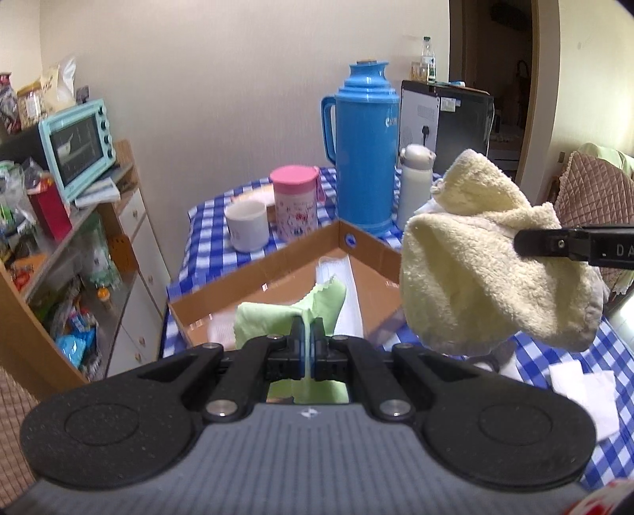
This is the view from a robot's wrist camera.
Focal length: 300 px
**Tell me the distance from the camera to the thin green cloth @ x=277, y=312. (in inches) Reply in plain English.**
Close to 5.9 inches.

**the white mug @ x=248, y=226 or the open cardboard box @ x=253, y=273 nearer to camera
Reply in plain English.**
Pretty sure it's the open cardboard box.

**Depth of the yellow towel @ x=483, y=273 from the viewer (inches)? Reply in plain English.**
Roughly 6.4 inches from the viewpoint.

**Seen from the camera, which is farther off, the spot at pixel x=469, y=226 or the spot at pixel x=240, y=172? Reply in plain English.**
The spot at pixel x=240, y=172.

**What's the distance from my viewpoint to the spot at pixel x=325, y=44 (inches)? Reply in plain English.**
Depth: 39.0 inches.

